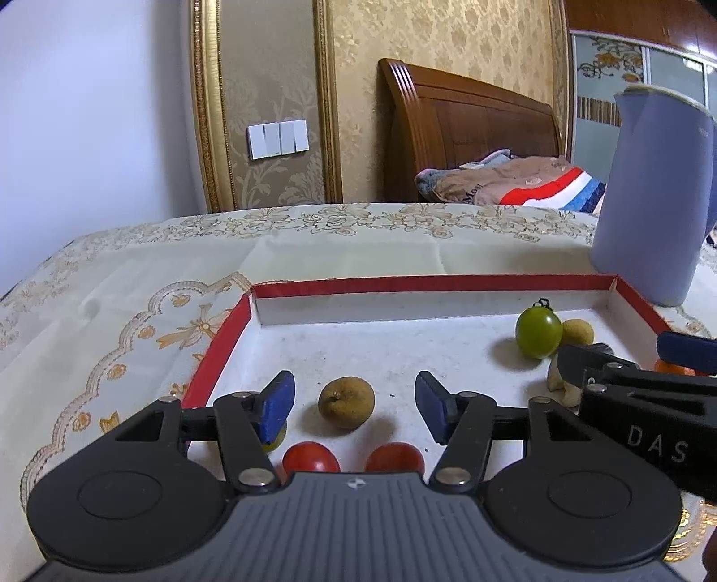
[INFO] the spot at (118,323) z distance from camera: 27 cm.
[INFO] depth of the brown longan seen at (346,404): 16 cm.
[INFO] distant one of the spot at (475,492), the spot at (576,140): The spot at (576,140).
